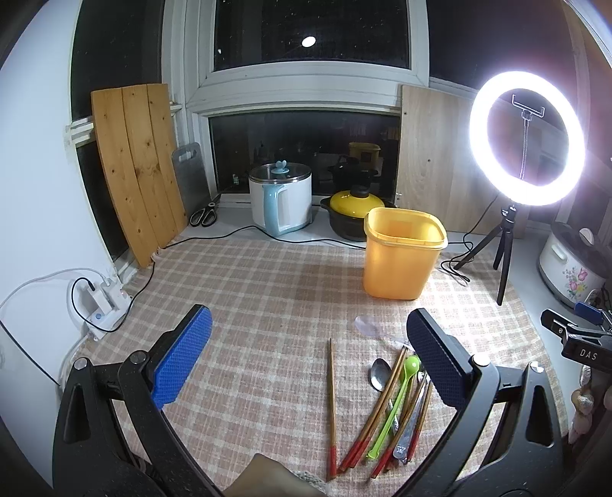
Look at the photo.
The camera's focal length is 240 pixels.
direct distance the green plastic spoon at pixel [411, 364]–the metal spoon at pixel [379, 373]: 0.05 m
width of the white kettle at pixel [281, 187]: 0.16 m
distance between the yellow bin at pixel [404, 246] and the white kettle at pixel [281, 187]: 0.32 m
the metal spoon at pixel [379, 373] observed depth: 0.29 m
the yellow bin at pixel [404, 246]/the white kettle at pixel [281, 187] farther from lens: the white kettle
